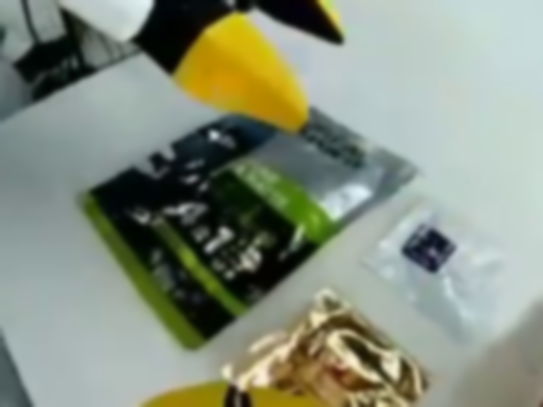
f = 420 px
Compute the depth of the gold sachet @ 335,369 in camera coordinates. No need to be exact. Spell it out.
Sixteen centimetres.

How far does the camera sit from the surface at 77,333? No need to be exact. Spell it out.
Seventeen centimetres.

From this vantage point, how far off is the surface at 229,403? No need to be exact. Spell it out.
Nine centimetres.

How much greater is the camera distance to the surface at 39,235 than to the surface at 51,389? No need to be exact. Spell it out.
Six centimetres.

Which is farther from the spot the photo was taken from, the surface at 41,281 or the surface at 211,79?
The surface at 41,281.

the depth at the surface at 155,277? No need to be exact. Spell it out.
Nineteen centimetres.

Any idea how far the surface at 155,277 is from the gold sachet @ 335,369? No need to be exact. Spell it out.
Nine centimetres.

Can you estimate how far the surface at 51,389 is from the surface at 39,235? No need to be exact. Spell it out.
Nine centimetres.

